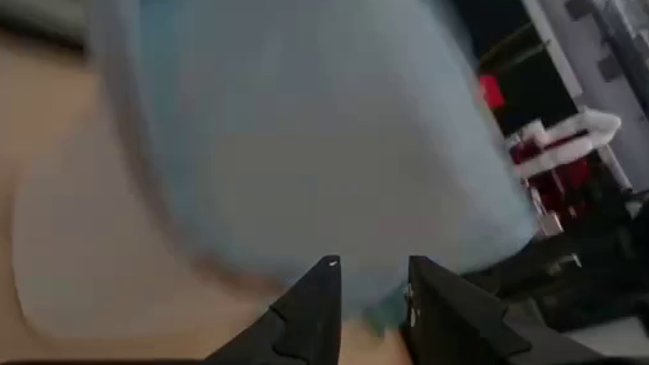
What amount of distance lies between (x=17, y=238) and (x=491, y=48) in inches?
161.27

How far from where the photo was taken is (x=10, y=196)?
29.2 cm

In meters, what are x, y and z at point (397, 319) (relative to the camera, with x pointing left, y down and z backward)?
(-0.110, 0.206, -0.602)

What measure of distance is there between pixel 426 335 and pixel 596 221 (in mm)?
454

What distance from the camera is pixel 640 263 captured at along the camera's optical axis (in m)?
0.407

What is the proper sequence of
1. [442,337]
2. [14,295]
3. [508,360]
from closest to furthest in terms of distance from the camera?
[508,360], [442,337], [14,295]

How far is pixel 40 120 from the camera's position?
33.5 centimetres

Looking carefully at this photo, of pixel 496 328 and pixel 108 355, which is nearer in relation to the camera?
pixel 496 328

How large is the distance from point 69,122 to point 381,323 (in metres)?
0.473

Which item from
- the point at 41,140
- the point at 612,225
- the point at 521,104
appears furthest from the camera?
the point at 521,104

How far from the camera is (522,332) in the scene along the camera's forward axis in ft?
0.210

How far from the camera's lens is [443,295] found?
7.9cm

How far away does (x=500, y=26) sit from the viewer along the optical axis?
12.307 feet

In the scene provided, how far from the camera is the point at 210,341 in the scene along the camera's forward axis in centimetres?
36.8

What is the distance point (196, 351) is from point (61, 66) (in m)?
0.277

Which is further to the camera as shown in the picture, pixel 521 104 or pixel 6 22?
pixel 521 104

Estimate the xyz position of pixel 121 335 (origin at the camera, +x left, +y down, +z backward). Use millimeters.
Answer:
(152, 115, -308)

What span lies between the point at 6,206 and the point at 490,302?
12.86 inches

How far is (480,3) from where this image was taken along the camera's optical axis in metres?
3.812

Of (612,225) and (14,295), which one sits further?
(612,225)

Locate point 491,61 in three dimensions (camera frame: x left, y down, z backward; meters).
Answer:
(-1.537, -1.106, -3.763)

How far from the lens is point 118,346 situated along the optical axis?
30.1 centimetres

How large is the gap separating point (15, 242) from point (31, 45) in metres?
0.179
